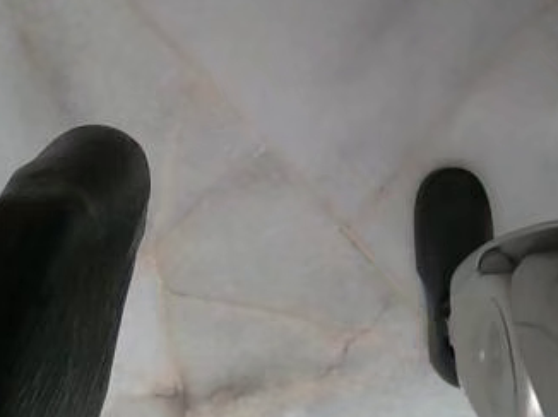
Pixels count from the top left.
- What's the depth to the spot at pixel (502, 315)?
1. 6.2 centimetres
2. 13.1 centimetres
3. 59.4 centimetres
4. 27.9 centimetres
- 4
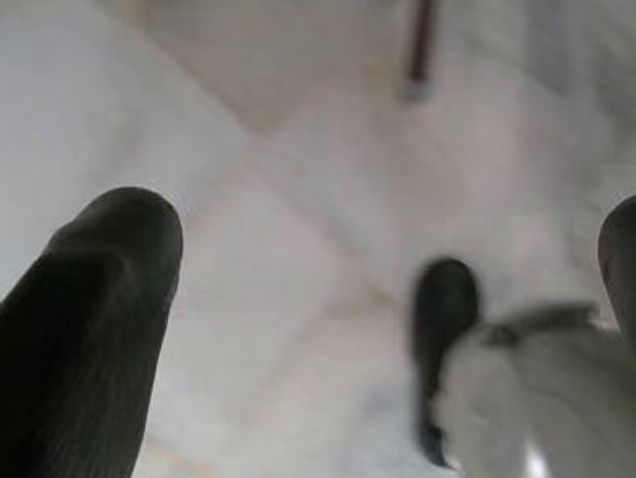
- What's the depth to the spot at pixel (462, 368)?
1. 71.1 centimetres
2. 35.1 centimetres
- 2
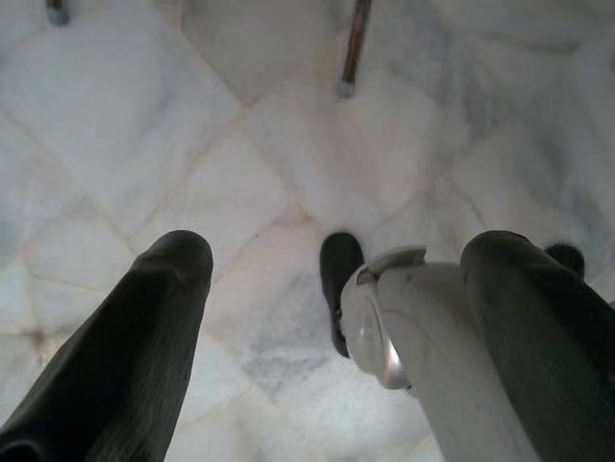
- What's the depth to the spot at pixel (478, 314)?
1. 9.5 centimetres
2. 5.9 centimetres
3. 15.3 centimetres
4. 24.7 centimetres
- 1
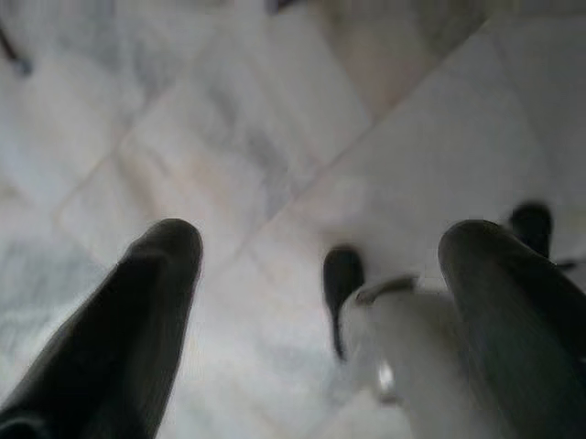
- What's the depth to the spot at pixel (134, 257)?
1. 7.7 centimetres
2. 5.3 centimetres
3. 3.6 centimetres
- 1
